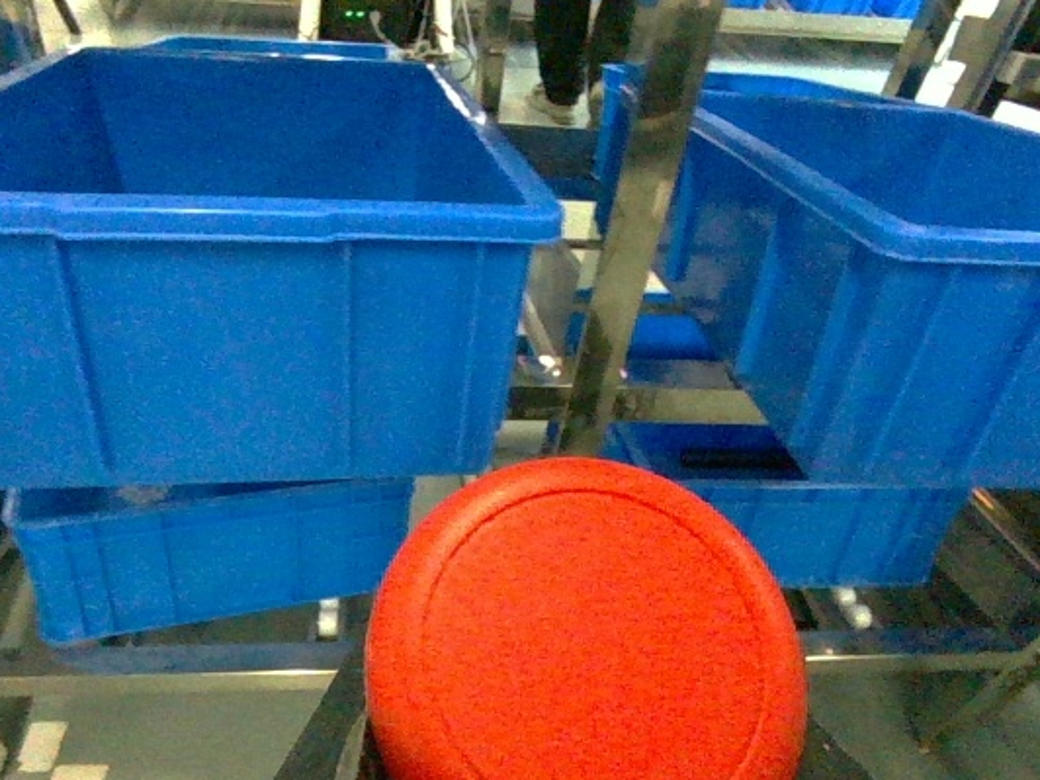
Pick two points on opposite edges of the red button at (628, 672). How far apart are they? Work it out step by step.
Actual span ≈ 3.8 cm
Endpoints: (364, 672), (804, 672)
Span in pixels = 804 − 364 = 440 px
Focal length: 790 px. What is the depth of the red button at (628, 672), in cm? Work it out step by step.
Depth = focal length × actual span / span in pixels = 790 × 3.8 / 440 = 6.8 cm
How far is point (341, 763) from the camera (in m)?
0.07
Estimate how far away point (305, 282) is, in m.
0.39
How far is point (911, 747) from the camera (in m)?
1.13
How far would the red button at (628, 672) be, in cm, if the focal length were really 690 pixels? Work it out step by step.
Depth = focal length × actual span / span in pixels = 690 × 3.8 / 440 = 6.0 cm
